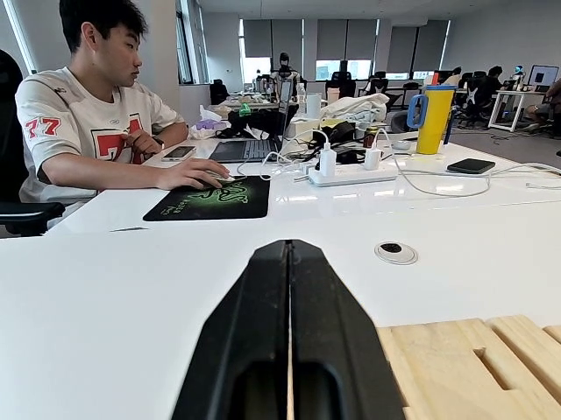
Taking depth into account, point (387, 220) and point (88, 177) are 724mm apart.
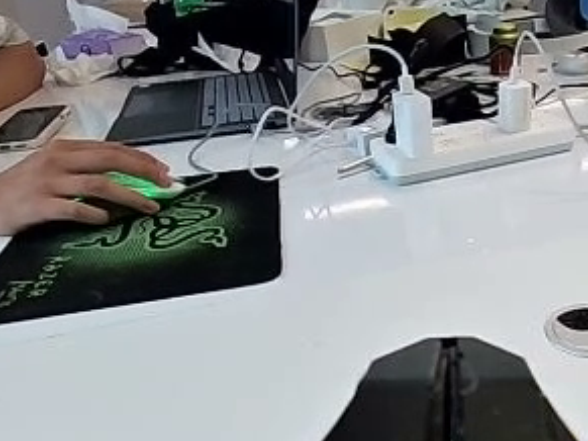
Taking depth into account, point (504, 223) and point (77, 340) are 341mm apart.
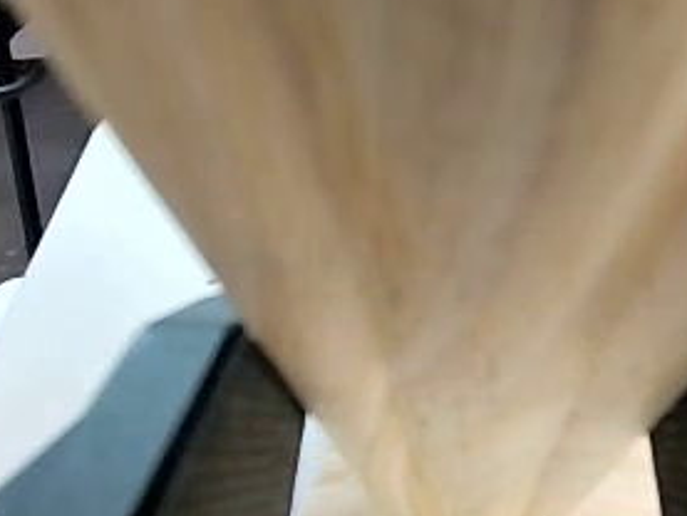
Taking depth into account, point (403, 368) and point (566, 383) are 16mm apart.
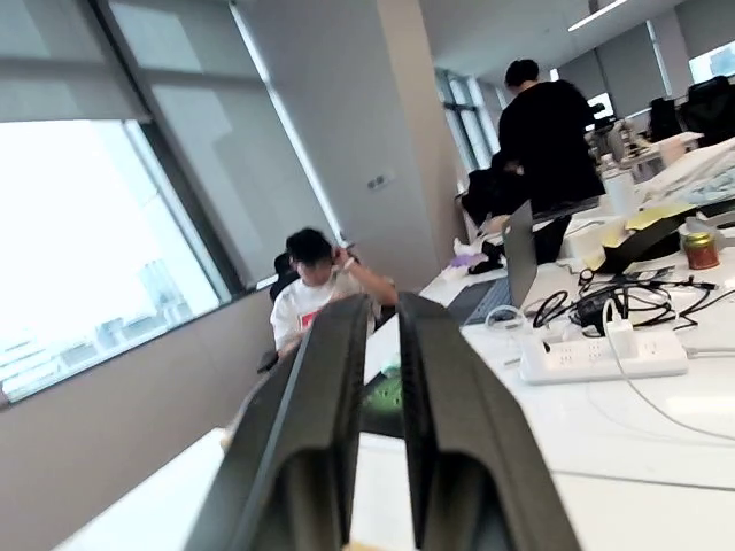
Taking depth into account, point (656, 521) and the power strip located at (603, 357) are 265mm apart.
